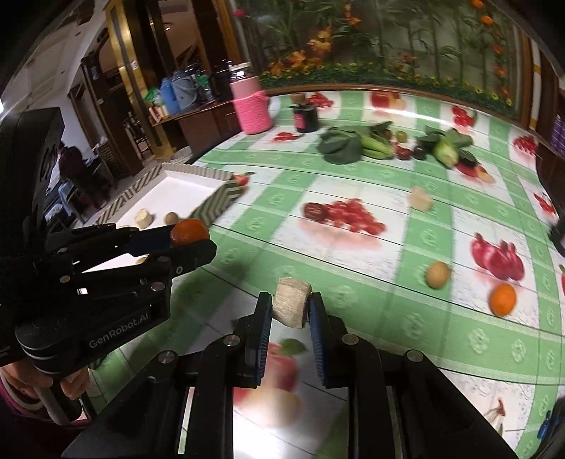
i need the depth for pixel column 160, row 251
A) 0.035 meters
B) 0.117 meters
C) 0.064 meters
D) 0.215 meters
B
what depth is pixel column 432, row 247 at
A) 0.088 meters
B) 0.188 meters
B
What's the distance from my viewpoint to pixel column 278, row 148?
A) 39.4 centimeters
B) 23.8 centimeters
A
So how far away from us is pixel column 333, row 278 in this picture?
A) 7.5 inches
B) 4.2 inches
A
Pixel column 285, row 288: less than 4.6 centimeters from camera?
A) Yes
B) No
B
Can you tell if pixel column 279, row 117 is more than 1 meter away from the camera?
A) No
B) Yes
A
